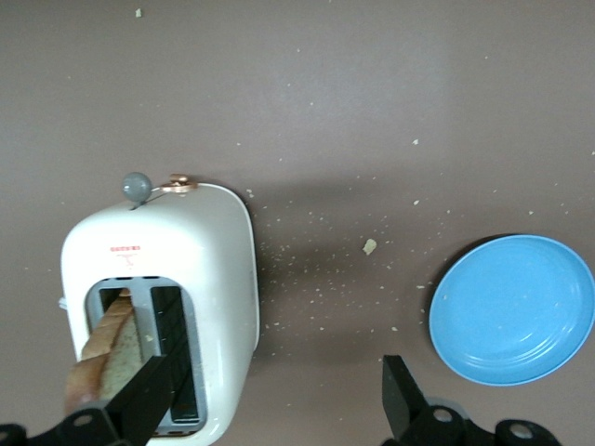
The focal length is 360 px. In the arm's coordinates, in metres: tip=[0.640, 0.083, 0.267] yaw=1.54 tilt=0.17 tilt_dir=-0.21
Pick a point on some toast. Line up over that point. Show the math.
Toast: pixel (104, 359)
Going straight down, the gripper lands at: (299, 220)
Offset right in the image: about -0.125 m
Offset up in the image: about -0.044 m
Image right, in the arm's axes = (cos(yaw), sin(yaw)) = (cos(1.54), sin(1.54)) = (0.031, 1.000)
Image up, in the arm's axes = (-sin(yaw), cos(yaw)) = (-1.000, 0.031)
Move = offset right * image right + offset up * image up = -0.125 * (0.031, 1.000) + (-0.044) * (-1.000, 0.031) = (0.040, -0.126) m
Target = tip + move = (0.640, 0.083) + (0.040, -0.126) = (0.680, -0.043) m
Length of the move = sqrt(0.040^2 + (-0.126)^2) = 0.132 m
Lined up already (within 0.02 m)? 0.132 >= 0.02, so no
